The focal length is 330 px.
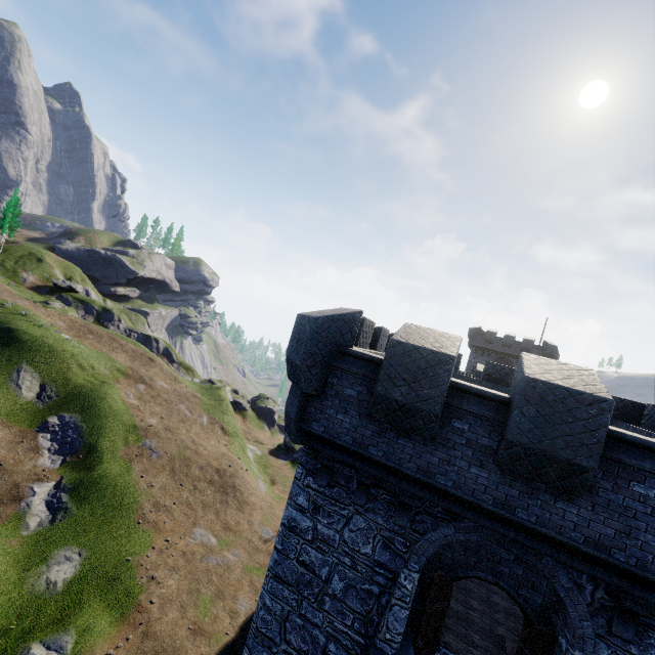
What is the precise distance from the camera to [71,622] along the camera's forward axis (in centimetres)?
1622

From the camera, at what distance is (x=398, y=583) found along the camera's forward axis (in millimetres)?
7137

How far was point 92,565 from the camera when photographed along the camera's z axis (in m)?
19.4

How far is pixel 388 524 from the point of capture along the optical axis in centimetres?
750

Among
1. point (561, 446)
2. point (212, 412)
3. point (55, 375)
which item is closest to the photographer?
point (561, 446)

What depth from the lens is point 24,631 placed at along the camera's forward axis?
15.9 m

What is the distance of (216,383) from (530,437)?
47.8 meters

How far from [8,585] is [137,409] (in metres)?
16.6

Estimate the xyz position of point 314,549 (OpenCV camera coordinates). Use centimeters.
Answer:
(-32, 546, 807)

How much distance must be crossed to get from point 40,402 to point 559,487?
38.3m

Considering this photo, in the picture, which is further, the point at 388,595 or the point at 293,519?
the point at 293,519

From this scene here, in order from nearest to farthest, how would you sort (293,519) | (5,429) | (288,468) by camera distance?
(293,519) < (5,429) < (288,468)

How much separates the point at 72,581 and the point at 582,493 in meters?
25.3

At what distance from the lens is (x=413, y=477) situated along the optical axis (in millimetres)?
6926

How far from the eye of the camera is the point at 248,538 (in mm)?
24938

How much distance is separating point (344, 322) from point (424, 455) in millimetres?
3420

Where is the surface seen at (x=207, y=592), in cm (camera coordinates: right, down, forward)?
(-711, 1565, 1938)

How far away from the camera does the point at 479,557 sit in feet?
25.5

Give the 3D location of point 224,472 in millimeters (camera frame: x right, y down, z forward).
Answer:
(-9451, 13307, 30094)

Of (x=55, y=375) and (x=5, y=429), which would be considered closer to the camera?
(x=5, y=429)

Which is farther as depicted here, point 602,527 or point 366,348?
point 366,348

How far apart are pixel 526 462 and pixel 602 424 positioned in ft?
4.47

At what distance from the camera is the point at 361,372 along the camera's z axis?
7.55 metres
